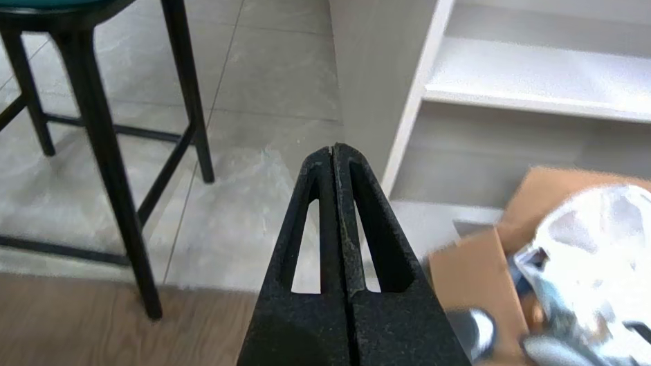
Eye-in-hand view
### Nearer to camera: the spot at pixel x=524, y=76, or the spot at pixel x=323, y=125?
the spot at pixel x=524, y=76

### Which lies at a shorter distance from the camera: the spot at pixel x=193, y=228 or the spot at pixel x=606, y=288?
the spot at pixel x=606, y=288

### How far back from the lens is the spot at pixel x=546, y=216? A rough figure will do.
0.72 meters

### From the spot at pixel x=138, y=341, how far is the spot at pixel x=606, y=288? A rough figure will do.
0.73 meters

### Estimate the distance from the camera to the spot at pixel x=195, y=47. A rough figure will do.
1.52 meters

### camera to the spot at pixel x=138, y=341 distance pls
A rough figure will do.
0.74 meters

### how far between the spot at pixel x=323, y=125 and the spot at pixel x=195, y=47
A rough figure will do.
0.59 meters

